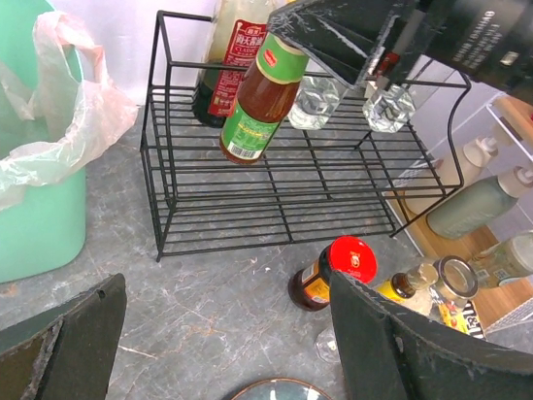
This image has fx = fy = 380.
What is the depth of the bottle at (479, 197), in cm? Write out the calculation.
Actual span ≈ 6.8 cm
Edge pixels: (472, 184), (492, 218)
Span in pixels = √((492 − 472)² + (218 − 184)²) = 39 px
Depth = focal length × actual span ÷ span in pixels = 380 × 6.8 ÷ 39 = 66.3 cm
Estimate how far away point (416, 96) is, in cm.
57.8
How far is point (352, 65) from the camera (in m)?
0.250
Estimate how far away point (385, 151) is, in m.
0.797
